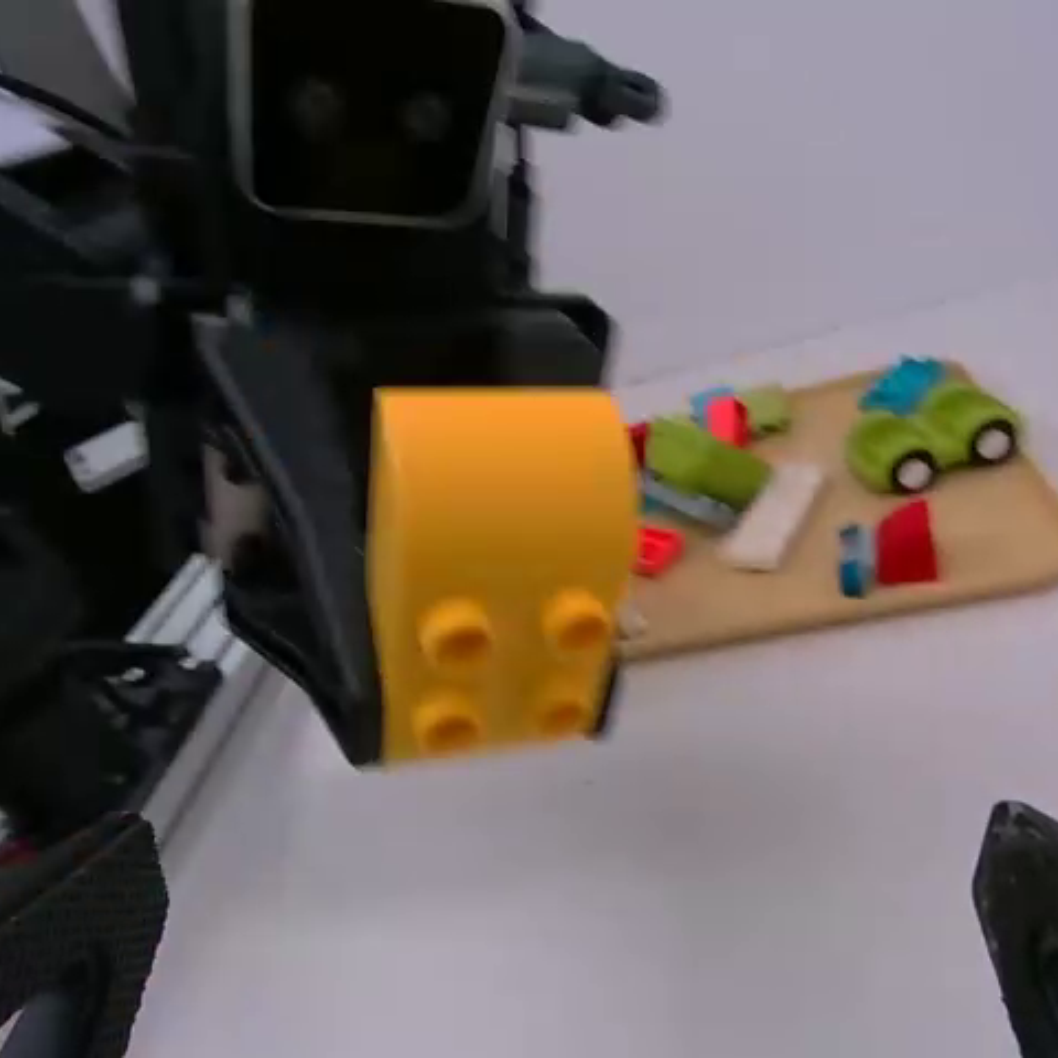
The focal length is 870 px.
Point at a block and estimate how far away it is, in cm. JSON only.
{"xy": [497, 552], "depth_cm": 10.6}
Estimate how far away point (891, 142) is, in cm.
67.4
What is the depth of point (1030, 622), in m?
0.40
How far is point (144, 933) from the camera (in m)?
0.09
